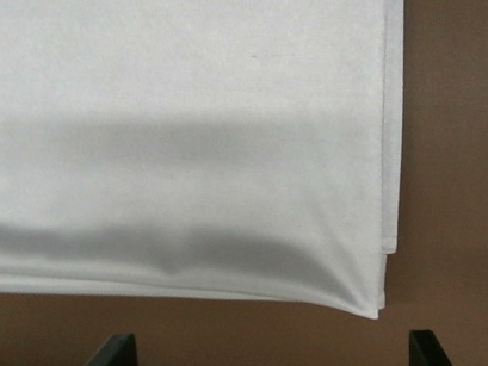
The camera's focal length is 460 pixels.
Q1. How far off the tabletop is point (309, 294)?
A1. It's 1.6 cm up.

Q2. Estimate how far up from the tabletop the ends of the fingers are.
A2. I'd estimate 13.9 cm.

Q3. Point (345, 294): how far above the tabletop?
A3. Its height is 1.9 cm.

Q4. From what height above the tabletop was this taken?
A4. The camera is at 29.1 cm.

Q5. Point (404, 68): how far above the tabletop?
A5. Its height is 0.0 cm.

